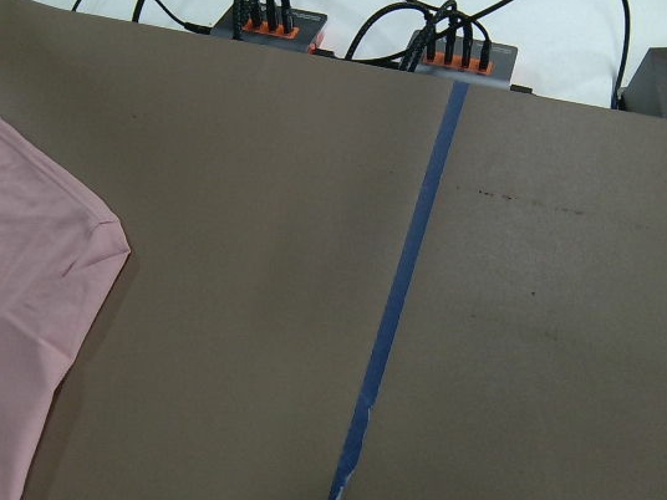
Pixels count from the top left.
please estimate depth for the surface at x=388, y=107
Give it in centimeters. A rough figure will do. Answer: about 39 centimeters
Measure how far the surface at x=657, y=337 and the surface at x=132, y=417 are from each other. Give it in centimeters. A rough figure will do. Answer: about 30 centimeters
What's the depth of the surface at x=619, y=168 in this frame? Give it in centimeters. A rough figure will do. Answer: about 36 centimeters
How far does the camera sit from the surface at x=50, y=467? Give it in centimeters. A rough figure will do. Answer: about 33 centimeters
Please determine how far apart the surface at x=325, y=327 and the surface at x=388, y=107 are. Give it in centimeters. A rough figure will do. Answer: about 16 centimeters
